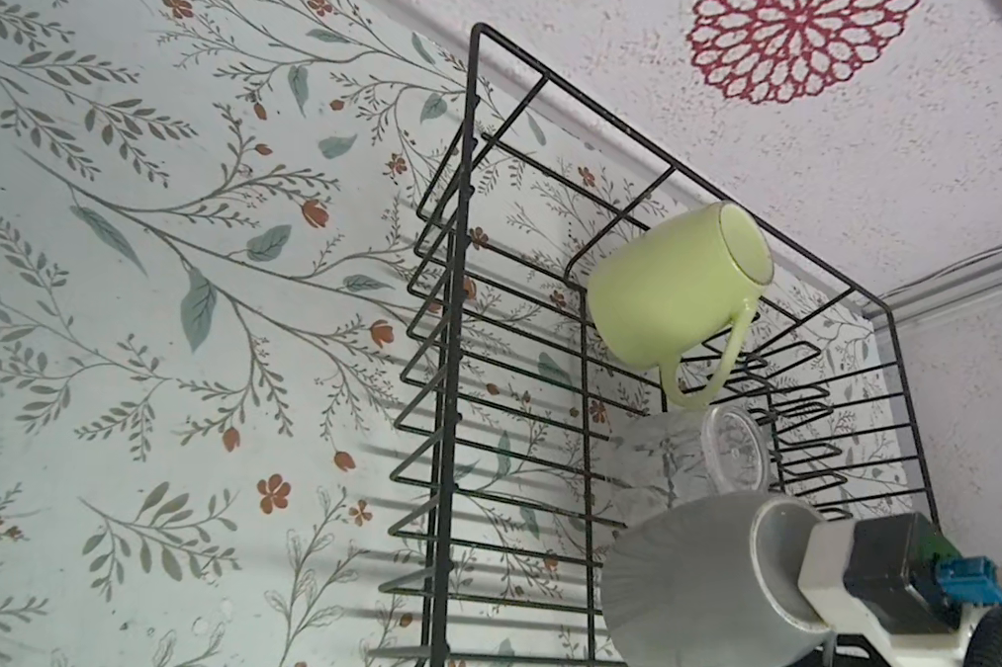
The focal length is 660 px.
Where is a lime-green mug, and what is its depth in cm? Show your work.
Pixel: (675, 287)
Edge pixels: (625, 362), (759, 228)
Span in pixels = √((759 - 625)² + (362 - 228)²) = 190 px
Physical span ≈ 11.7 cm
Distance = focal length · physical span / span in pixels = 660 · 11.7 / 190 = 40.6 cm
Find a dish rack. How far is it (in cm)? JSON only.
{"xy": [530, 205], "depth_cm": 48.1}
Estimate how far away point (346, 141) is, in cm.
39.9
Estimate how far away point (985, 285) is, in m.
0.788
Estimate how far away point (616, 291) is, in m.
0.445
